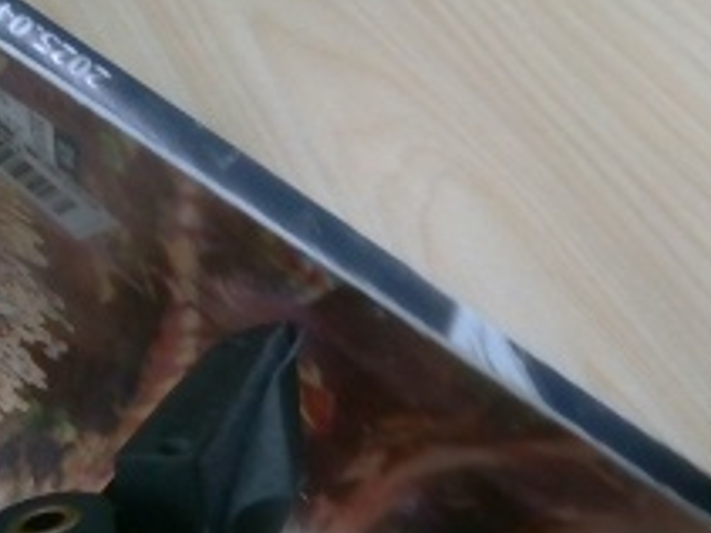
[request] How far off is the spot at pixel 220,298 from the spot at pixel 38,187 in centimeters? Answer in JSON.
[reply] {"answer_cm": 3.2}
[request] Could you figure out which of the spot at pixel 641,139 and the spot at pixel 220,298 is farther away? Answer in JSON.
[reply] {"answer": "spot at pixel 641,139"}
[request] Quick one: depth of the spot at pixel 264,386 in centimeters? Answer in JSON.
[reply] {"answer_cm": 8.3}
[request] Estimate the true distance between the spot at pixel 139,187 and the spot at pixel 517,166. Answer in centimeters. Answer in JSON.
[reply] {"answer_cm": 13.3}
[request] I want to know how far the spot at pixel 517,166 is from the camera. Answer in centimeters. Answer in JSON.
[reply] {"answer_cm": 21.6}
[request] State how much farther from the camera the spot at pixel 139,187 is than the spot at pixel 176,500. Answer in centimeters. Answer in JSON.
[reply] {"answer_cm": 4.5}
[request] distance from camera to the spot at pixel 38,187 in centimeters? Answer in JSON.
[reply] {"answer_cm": 12.0}
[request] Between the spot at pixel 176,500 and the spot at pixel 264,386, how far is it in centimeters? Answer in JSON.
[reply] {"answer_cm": 1.9}
